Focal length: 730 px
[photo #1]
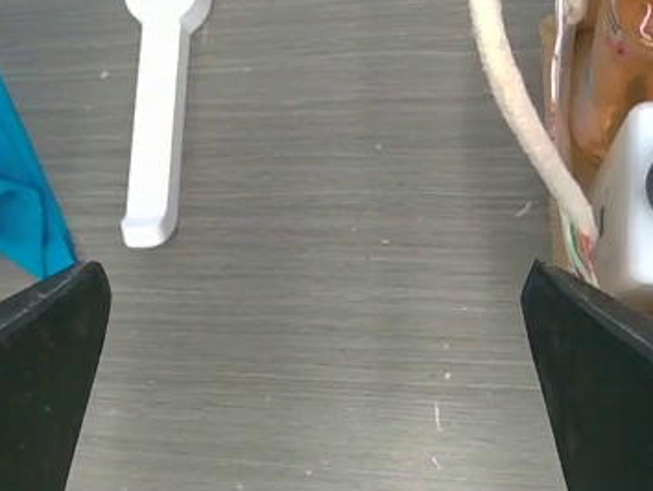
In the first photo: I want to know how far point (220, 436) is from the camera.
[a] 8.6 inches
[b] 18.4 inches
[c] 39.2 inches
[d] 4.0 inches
b
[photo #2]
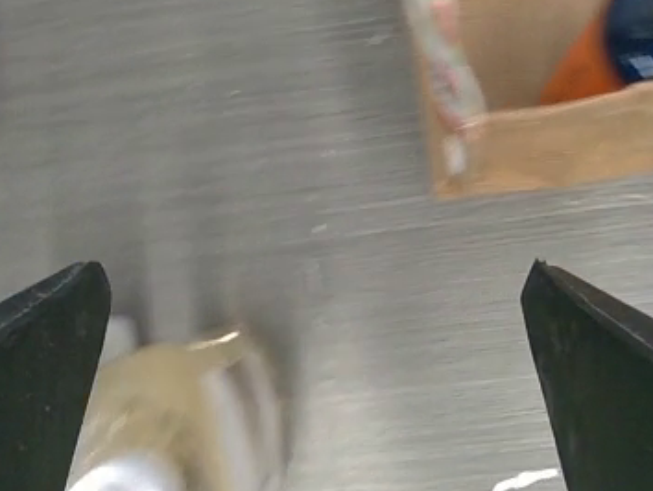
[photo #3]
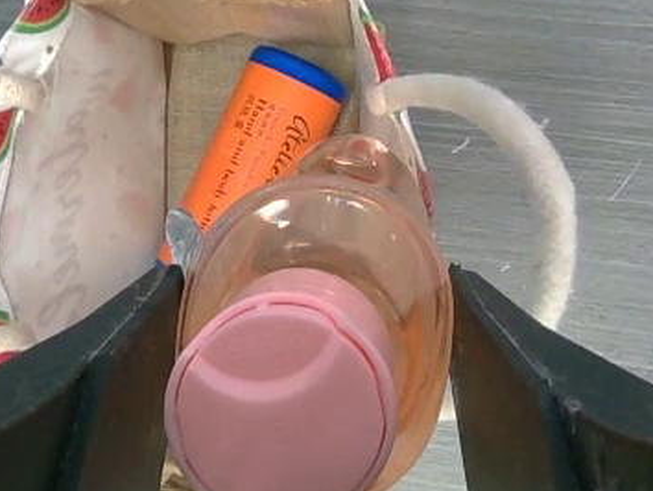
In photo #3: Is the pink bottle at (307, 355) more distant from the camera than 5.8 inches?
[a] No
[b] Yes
a
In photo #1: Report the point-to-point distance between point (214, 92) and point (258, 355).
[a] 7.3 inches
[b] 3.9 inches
a
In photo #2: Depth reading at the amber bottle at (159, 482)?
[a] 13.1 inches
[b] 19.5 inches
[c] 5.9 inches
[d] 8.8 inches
d
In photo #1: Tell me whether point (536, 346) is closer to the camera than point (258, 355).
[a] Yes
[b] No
a
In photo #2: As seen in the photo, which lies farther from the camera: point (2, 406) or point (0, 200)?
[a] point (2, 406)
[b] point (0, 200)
b
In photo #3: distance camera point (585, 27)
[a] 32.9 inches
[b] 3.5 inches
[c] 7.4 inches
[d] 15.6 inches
d
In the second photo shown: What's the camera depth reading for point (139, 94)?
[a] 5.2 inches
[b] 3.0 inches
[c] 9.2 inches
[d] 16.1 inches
d
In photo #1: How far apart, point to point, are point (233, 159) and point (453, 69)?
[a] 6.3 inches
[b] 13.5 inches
a
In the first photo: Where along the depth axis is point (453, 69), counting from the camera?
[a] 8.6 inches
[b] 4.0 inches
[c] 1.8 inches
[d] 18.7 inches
d
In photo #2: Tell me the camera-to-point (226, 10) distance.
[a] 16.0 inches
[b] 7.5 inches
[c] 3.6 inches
a
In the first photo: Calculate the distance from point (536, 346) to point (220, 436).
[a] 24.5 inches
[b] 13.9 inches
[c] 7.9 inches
b
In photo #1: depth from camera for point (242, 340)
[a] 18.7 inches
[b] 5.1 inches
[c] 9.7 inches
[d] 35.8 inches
a
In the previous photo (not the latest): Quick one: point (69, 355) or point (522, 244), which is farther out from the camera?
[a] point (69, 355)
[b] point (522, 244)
b
